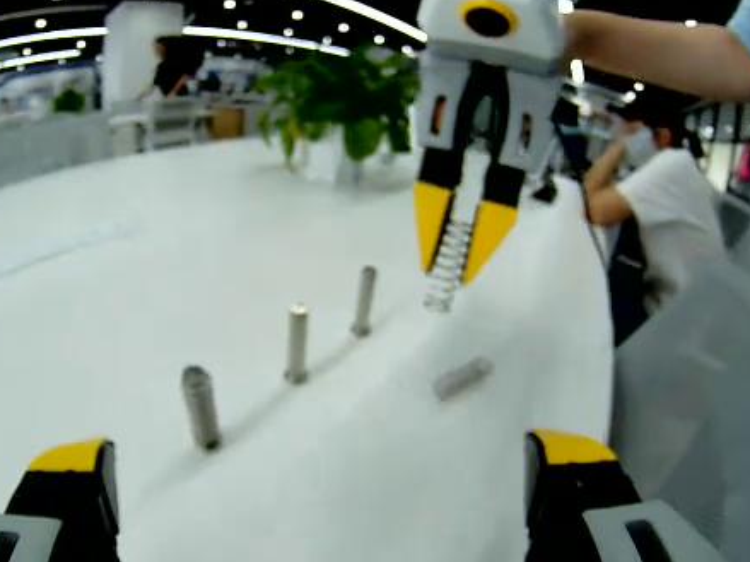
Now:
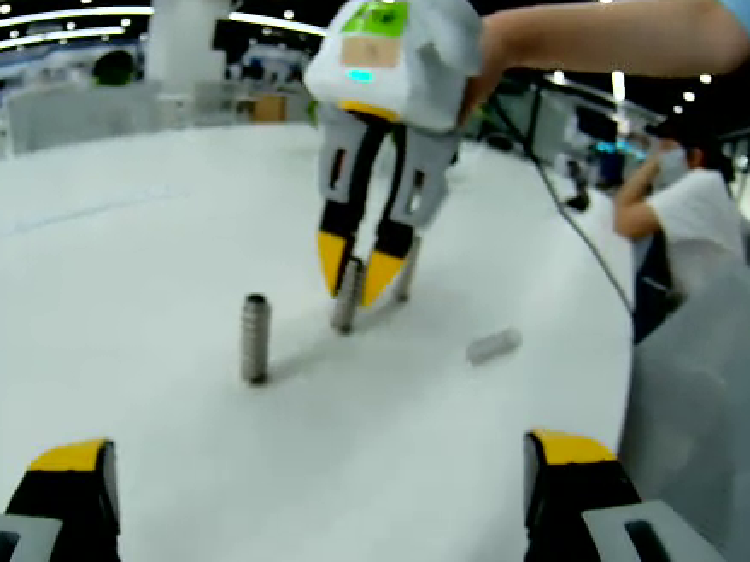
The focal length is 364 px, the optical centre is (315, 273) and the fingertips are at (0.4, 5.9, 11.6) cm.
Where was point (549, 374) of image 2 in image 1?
[525, 399]
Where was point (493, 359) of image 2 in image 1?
[462, 390]
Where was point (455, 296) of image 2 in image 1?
[419, 325]
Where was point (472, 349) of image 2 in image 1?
[439, 383]
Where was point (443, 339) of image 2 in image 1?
[409, 372]
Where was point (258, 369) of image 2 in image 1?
[210, 436]
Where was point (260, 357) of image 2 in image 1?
[209, 425]
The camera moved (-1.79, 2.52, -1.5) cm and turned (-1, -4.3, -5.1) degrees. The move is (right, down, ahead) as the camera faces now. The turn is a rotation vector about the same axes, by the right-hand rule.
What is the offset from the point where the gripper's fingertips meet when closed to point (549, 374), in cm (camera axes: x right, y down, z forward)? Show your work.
Match in image 1: (525, 399)
Lens distortion: too large to triangulate
Depth ≈ 23.3 cm
Right of the camera ≈ 18.1 cm
Down from the camera ≈ 7.9 cm
From the fingertips = (right, down, depth) − fingertips = (18.1, 7.9, 23.3) − (0.4, 5.9, 11.6) = (17.7, 2.0, 11.7) cm
Is that point where the fingertips would close? no
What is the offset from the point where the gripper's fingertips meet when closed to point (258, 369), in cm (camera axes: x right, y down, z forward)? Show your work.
Match in image 1: (210, 436)
Lens distortion: too large to triangulate
Depth ≈ 20.2 cm
Right of the camera ≈ -3.3 cm
Down from the camera ≈ 5.5 cm
From the fingertips = (right, down, depth) − fingertips = (-3.3, 5.5, 20.2) − (0.4, 5.9, 11.6) = (-3.7, -0.4, 8.6) cm
Is that point where the fingertips would close? no
